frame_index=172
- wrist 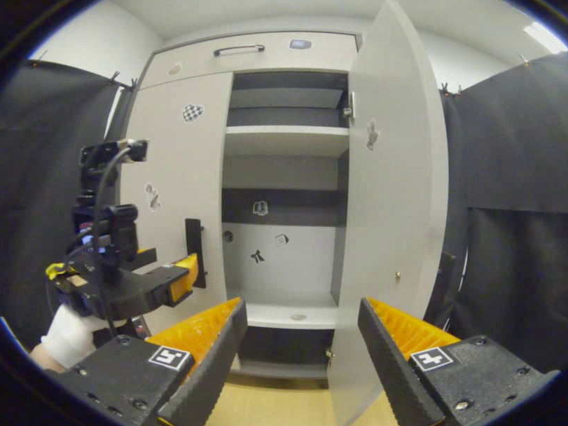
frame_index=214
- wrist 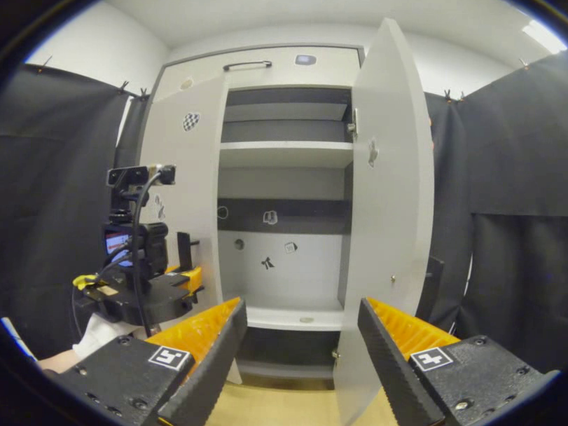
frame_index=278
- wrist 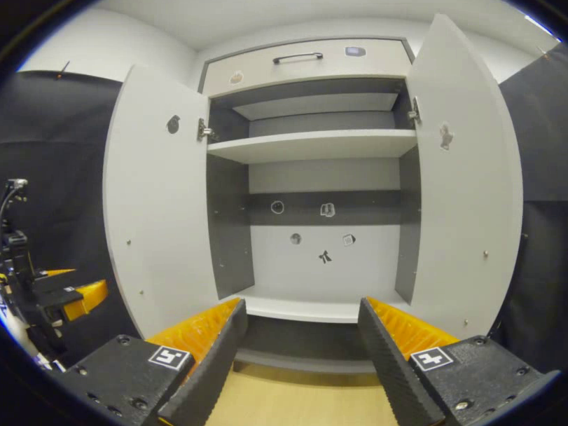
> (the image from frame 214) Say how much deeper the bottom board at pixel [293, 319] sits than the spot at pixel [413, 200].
33.7 cm
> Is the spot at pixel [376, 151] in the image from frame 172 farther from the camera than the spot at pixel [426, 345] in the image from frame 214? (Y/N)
Y
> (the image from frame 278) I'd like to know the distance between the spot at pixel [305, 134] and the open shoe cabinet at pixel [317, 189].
34.1 cm
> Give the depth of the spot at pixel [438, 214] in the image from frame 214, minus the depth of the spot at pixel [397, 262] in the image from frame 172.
72.2 cm
